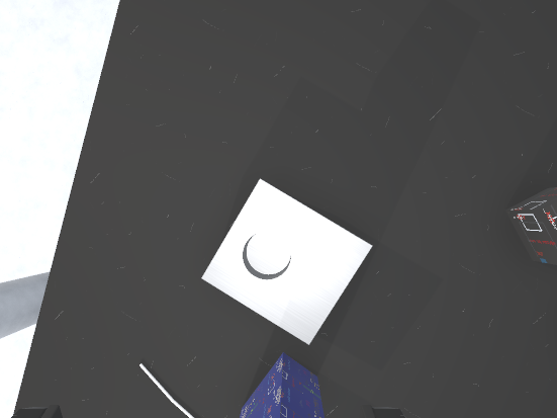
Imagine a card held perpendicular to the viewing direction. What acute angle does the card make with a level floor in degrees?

about 2 deg

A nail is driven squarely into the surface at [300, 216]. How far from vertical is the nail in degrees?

about 0 deg

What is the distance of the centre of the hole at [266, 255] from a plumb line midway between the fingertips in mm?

about 12 millimeters

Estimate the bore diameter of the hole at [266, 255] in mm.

about 47 millimeters

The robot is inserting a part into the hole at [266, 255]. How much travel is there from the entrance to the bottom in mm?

about 32 millimeters

